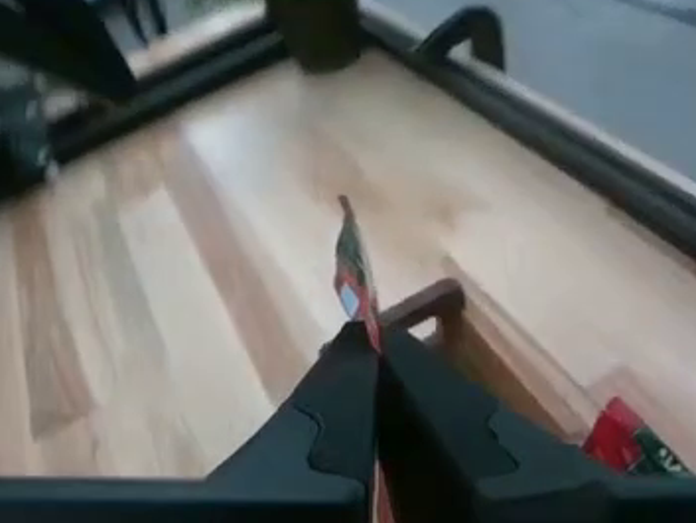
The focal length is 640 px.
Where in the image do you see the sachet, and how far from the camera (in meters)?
(351,271), 0.124 meters

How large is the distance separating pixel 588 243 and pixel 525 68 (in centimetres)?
183.3

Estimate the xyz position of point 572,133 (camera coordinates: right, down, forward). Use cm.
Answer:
(14.3, -8.2, 41.5)

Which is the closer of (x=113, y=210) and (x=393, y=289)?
(x=393, y=289)

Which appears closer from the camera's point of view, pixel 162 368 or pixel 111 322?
pixel 162 368

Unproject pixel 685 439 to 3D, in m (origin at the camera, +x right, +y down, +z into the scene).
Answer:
(0.143, 0.075, 0.282)

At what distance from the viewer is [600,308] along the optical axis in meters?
0.337

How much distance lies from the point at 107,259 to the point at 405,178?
0.731 ft

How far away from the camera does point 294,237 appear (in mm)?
428

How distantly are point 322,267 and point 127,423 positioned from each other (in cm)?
14.6

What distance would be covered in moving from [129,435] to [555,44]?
2.080 m

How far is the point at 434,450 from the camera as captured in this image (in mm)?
70

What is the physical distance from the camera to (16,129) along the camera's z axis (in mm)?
559

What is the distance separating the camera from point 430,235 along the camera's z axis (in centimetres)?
40.1

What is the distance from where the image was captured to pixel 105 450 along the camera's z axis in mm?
343

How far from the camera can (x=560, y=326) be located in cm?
33.5

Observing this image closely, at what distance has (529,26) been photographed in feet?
7.235

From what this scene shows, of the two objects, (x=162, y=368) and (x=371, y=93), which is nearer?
(x=162, y=368)
